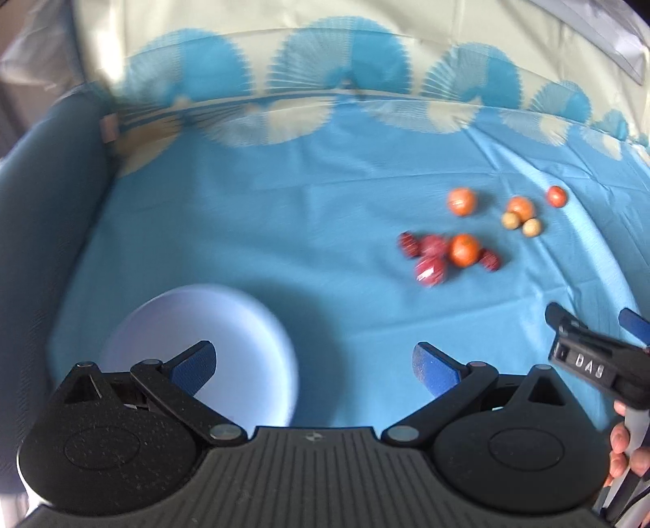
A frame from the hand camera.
As for the spot at pixel x=124, y=69 and the spot at pixel x=478, y=335, the farther away is the spot at pixel x=124, y=69.
The camera sees the spot at pixel x=481, y=324 at a depth of 279 millimeters.
The distance from the camera to the spot at pixel x=516, y=404 is 63 millimeters.
